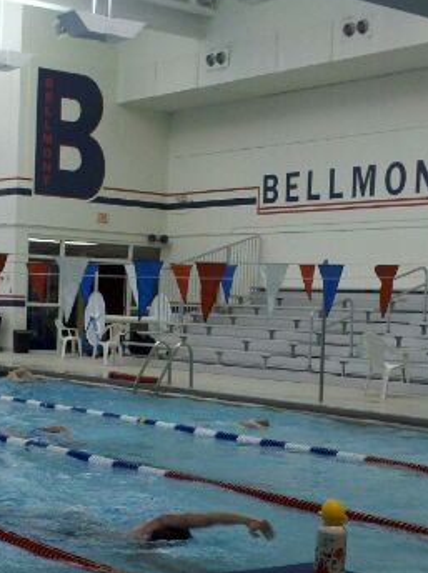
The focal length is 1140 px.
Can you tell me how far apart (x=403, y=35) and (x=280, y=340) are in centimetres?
494

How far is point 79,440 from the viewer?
32.9ft

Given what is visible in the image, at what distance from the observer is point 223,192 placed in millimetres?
22166

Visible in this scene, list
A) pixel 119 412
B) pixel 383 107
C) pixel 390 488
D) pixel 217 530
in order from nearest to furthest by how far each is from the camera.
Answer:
1. pixel 217 530
2. pixel 390 488
3. pixel 119 412
4. pixel 383 107

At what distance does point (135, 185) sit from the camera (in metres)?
23.0

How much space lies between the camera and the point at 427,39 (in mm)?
16731

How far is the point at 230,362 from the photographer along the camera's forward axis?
18.2m

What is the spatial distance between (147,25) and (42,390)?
7.76 m

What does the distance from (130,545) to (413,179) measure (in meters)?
13.4

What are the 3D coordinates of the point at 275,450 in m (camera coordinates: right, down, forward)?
(0.53, 1.40, 9.69)

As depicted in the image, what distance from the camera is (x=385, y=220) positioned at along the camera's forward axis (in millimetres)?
19054

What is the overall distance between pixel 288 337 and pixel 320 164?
11.6 feet

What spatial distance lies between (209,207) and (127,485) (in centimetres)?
1478

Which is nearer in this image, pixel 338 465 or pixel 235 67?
pixel 338 465

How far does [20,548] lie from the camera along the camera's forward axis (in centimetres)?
599

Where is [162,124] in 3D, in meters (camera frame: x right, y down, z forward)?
(-1.05, -3.26, 23.46)

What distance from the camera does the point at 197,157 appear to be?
22.9 meters

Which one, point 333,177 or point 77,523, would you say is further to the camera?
point 333,177

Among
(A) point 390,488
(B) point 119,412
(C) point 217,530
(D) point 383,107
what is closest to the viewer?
(C) point 217,530

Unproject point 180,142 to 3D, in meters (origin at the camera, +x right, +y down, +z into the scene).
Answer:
(-0.68, -2.88, 23.35)

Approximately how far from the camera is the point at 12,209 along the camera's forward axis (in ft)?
70.9

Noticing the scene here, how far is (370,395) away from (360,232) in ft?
19.6
